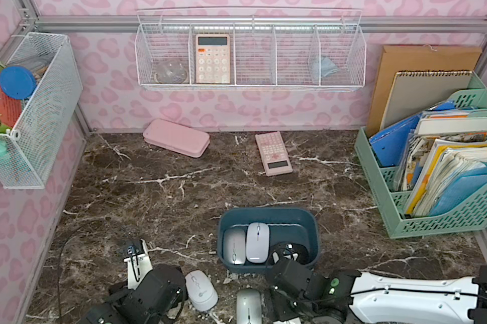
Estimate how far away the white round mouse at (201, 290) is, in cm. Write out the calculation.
Real size ≈ 10.0 cm
Opposite edges: (194, 270), (208, 311)
Size in the image = √((208 - 194)² + (311 - 270)²) = 43 px
Focal length ≈ 380 px
Distance from the camera = focal length · real size / size in the image = 380 · 10.0 / 43 = 88.4 cm
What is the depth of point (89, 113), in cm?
121.2
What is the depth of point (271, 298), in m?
0.77
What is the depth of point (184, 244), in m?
0.97
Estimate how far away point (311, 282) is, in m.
0.65
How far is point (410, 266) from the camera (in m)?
0.92
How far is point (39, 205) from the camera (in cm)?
102.1
